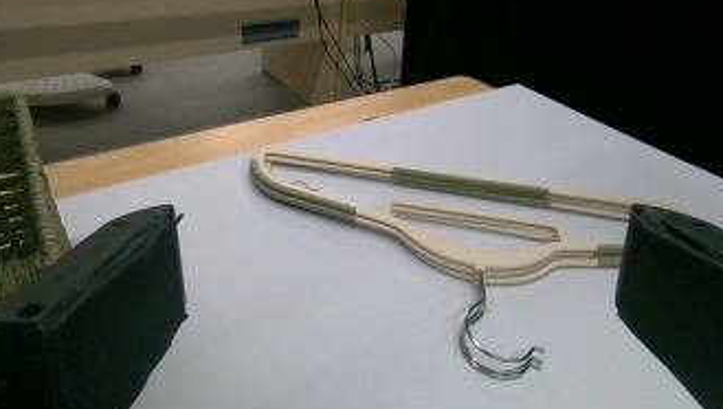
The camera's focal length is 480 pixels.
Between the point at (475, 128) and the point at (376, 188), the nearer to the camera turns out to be the point at (376, 188).
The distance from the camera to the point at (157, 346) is 82 mm.
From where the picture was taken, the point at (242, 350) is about 296 mm away.
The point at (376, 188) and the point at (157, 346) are 379 mm apart.
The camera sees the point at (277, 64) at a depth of 2135 mm.
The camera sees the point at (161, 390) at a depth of 268 mm.
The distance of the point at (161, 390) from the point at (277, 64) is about 2024 mm.
